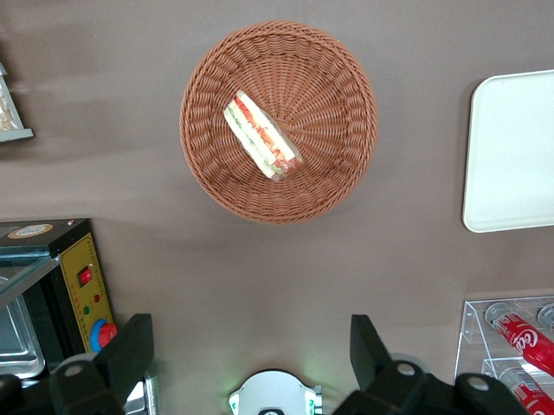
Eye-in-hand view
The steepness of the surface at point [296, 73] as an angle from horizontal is 3°.
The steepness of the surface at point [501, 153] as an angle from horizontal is 0°.
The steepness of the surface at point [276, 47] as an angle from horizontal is 62°.
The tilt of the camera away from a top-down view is 18°.
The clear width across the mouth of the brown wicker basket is 27.4 cm.
